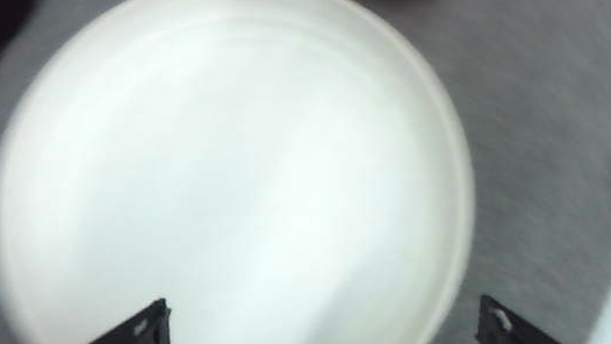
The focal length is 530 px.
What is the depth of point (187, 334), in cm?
23.3
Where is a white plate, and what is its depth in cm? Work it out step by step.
Position in the image: (238, 152)
Opposite edges: (36, 81), (432, 334)
Size in pixels = sqrt((432 - 36)**2 + (334 - 81)**2) = 470 px
Real size ~ 21.1 cm
Distance from the camera = focal length * real size / size in pixels = 530 * 21.1 / 470 = 23.8 cm
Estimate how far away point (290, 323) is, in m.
0.230
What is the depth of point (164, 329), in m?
0.118
